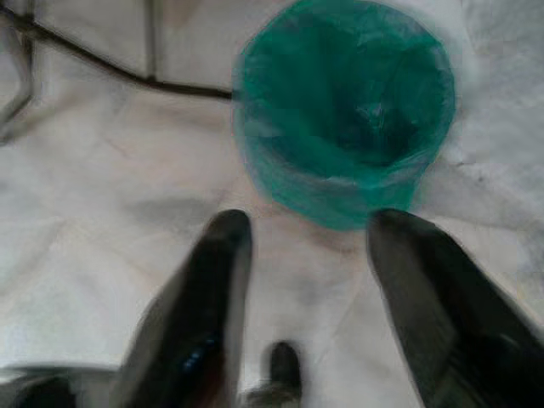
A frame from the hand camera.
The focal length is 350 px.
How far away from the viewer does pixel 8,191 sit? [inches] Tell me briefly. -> The depth of pixel 8,191 is 30.7 in.
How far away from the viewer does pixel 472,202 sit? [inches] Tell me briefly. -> The depth of pixel 472,202 is 26.2 in.
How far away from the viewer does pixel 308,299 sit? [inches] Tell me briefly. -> The depth of pixel 308,299 is 25.4 in.
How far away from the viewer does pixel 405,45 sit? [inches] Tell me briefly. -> The depth of pixel 405,45 is 17.3 in.
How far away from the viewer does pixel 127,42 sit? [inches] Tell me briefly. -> The depth of pixel 127,42 is 33.1 in.
